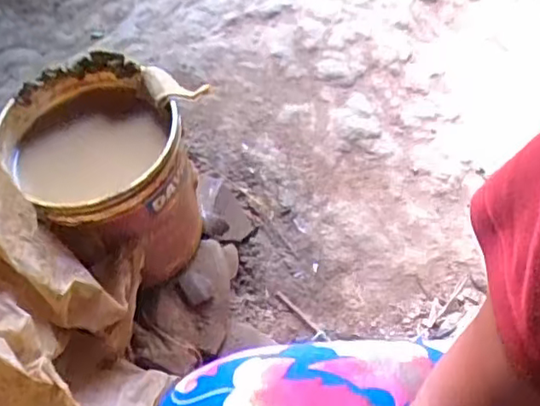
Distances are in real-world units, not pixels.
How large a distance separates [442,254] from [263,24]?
419 millimetres

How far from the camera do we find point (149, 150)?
65.7 cm

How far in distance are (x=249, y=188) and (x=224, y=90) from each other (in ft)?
0.519

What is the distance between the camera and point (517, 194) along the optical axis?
0.255 meters

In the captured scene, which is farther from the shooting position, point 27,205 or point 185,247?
point 185,247

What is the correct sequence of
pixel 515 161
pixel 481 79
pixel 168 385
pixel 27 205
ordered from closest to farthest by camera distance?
pixel 515 161, pixel 27 205, pixel 168 385, pixel 481 79

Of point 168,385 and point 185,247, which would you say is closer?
point 168,385

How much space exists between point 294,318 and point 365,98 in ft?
1.098

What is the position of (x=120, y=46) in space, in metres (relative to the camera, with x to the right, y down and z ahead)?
(-0.215, -0.226, 0.868)

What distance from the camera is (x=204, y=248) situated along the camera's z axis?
0.720m

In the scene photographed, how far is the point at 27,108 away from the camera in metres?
0.582

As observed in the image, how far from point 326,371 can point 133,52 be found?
2.104 feet

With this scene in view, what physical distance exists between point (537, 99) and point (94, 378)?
0.775 metres

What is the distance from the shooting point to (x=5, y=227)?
0.475m

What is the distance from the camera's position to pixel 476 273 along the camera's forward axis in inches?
32.20

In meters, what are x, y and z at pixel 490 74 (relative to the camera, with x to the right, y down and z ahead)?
(0.356, -0.207, 0.962)

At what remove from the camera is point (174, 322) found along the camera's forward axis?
0.683m

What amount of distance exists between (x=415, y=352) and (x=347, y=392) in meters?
0.068

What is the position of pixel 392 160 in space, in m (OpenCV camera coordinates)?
(0.175, -0.060, 0.853)

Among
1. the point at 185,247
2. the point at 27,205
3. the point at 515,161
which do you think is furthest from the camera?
the point at 185,247

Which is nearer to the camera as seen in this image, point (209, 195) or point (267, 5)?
point (209, 195)

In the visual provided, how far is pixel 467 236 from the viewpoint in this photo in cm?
83.1

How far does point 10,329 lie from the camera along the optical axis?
0.432 meters
